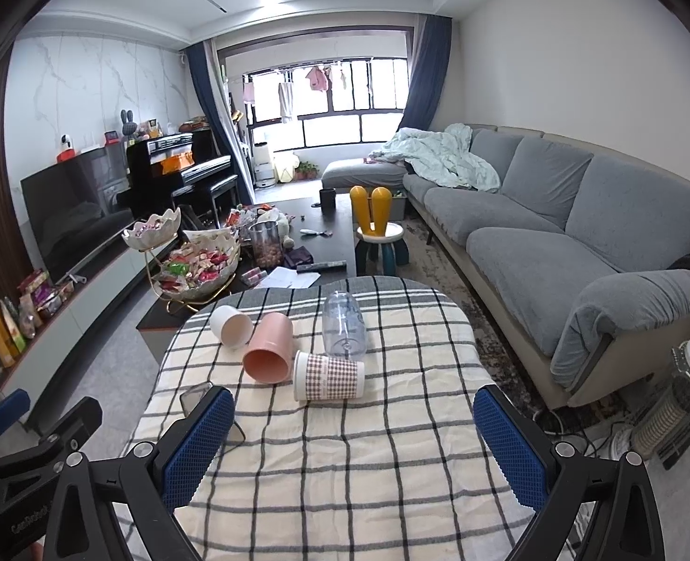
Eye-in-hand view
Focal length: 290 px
What's the 3D distance the grey sofa located at x=583, y=245 to point x=563, y=367 (feet)? Number only. -> 2.7
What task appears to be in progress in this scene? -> Picking up or arranging cups
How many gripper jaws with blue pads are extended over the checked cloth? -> Two jaws
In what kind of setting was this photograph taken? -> The photograph was taken in a living room with a large window at the far end.
depth from camera for the paper cup located at x=329, y=375
(in feet) Number only. -> 1.2
